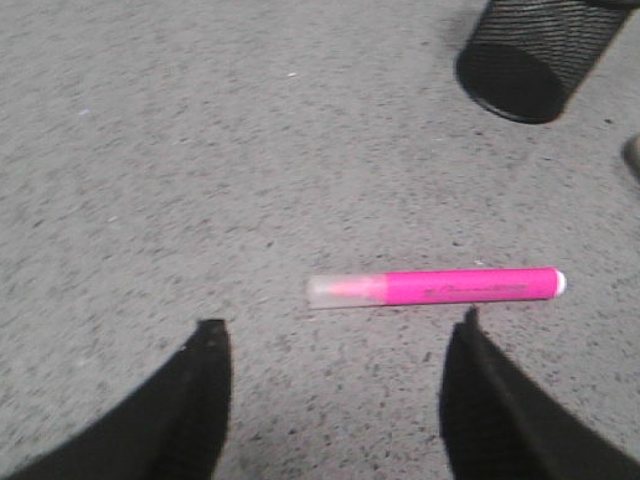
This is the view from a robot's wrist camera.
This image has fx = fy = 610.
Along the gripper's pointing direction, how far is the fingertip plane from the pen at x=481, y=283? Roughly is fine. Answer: 162mm.
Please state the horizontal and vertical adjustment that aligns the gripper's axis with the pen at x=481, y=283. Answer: Right: 69mm; down: 73mm.
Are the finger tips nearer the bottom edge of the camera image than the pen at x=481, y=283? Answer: Yes.
